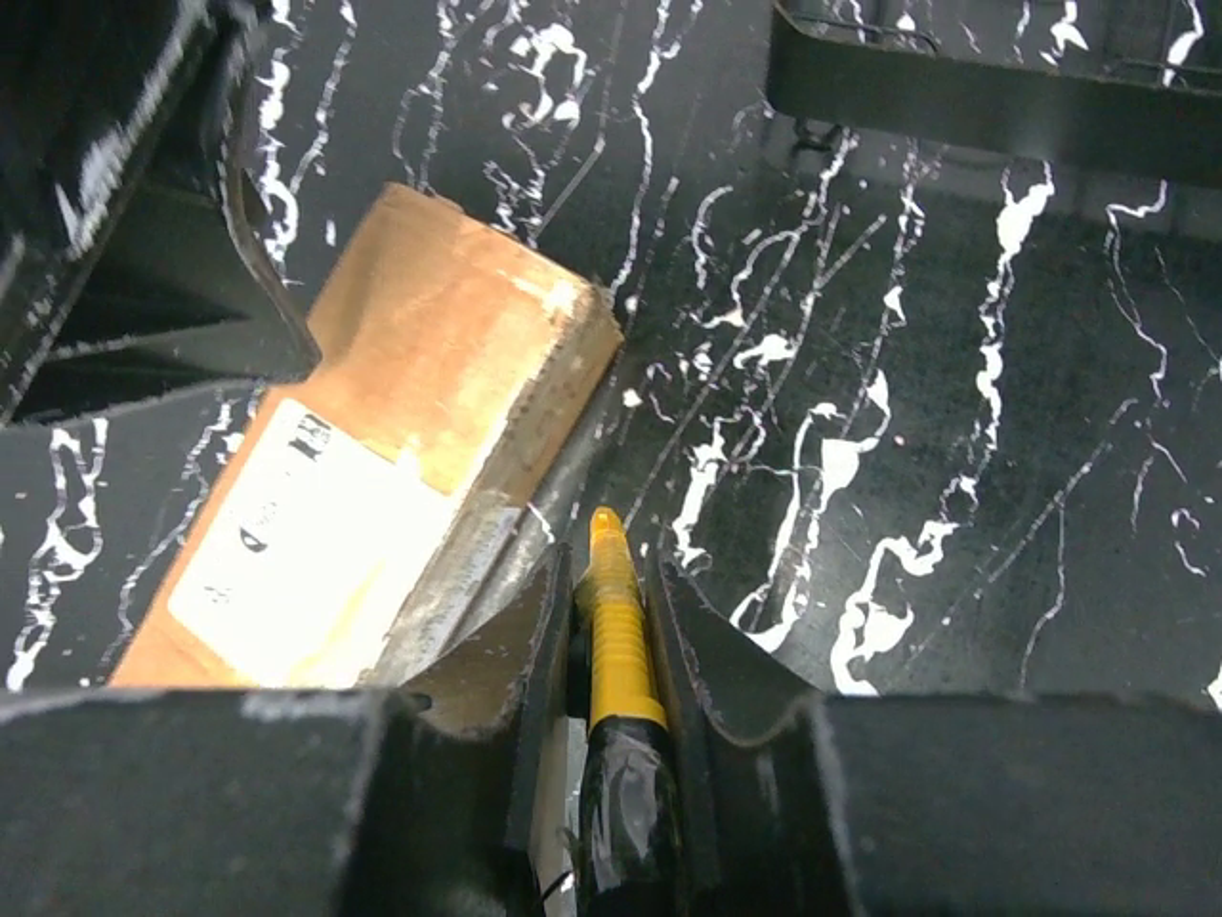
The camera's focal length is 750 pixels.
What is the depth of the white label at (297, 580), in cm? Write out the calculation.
Real size ≈ 7.6 cm
Edge pixels: (245, 673), (371, 452)
Apparent size = √((371 − 245)² + (673 − 452)²) = 254 px
Distance = focal length × real size / apparent size = 750 × 7.6 / 254 = 22.4 cm
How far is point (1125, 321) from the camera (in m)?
0.262
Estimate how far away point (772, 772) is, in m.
0.038
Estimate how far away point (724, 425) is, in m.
0.280
